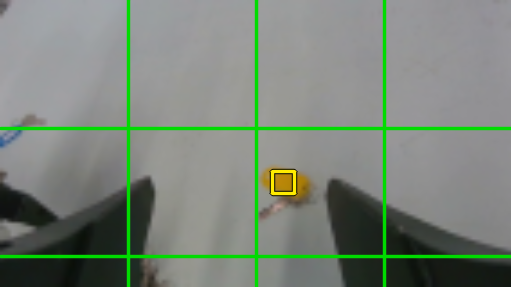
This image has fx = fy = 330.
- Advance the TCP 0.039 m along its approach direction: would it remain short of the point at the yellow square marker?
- yes
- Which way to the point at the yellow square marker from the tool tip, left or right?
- Right, I think.
